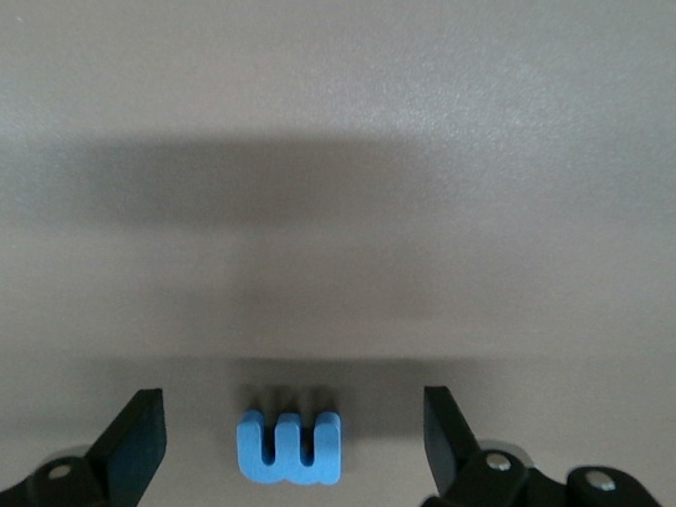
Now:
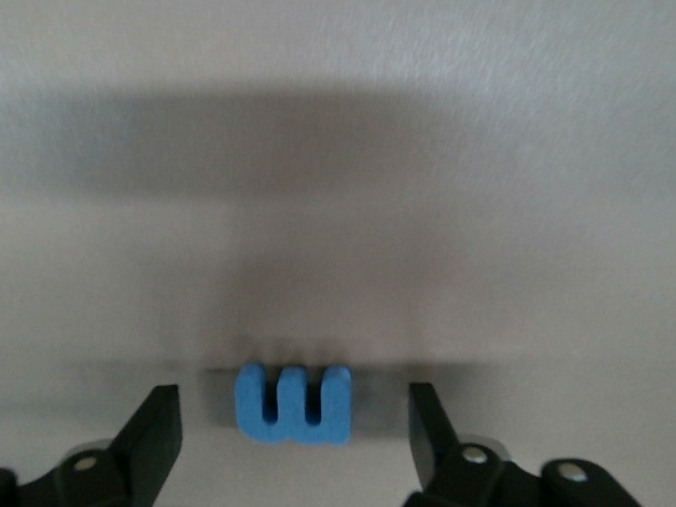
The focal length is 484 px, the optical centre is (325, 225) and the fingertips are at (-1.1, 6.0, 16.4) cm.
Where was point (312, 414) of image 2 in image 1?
[305, 454]
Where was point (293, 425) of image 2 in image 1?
[288, 466]
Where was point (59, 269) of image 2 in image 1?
[72, 294]
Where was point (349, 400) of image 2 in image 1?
[339, 442]
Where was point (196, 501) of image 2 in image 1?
out of view
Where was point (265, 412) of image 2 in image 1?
[264, 454]
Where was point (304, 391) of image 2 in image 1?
[299, 434]
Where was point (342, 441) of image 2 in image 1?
[333, 480]
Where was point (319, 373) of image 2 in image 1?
[312, 418]
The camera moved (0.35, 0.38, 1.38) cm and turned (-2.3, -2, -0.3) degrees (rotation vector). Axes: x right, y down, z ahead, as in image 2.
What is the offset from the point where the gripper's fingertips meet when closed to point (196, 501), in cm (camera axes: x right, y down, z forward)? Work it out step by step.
Same point in image 1: out of view, so can't triangulate
Depth: about 16.9 cm
Right of the camera: about -4.6 cm
Down from the camera: about 9.8 cm
Offset = (right, down, depth) - fingertips = (-4.6, 9.8, 16.9) - (-1.1, 6.0, 16.4) = (-3.5, 3.8, 0.5) cm
Would the fingertips close on that exact spot? no
